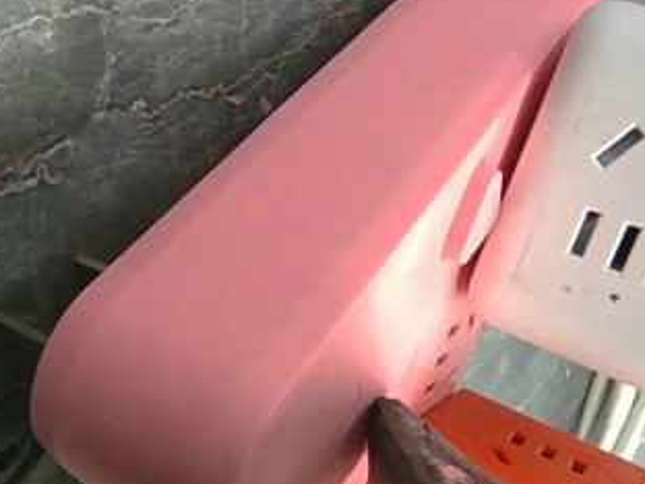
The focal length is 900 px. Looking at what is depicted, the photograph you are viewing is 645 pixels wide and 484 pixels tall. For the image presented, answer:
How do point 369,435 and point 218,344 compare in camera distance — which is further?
point 369,435

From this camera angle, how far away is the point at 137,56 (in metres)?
0.13

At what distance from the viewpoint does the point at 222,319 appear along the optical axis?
0.11 metres

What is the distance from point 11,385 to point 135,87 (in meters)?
0.05

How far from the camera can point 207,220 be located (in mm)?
123

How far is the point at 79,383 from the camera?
0.358 ft

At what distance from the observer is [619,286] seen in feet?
0.48

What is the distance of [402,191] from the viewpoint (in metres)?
0.13

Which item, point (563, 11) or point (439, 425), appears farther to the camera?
point (439, 425)

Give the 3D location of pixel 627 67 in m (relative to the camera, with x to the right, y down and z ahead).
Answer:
(0.046, -0.027, 0.145)

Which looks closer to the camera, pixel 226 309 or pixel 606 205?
pixel 226 309

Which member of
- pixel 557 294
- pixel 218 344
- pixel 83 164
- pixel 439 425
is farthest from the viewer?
pixel 439 425

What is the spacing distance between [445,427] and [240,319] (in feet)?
0.30

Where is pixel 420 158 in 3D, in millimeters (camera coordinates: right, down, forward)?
(14, -12, 132)

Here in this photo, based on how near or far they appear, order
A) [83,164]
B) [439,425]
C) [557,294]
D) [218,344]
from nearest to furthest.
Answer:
[218,344] → [83,164] → [557,294] → [439,425]

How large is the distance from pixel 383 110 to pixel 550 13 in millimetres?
38

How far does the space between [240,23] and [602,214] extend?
6.5cm

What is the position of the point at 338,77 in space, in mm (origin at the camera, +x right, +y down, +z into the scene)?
(2, -26, 146)

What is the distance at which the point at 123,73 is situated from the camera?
0.13 meters

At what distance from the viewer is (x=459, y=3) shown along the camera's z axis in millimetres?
159

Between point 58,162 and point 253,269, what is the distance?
0.109 feet

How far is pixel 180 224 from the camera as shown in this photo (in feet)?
0.40
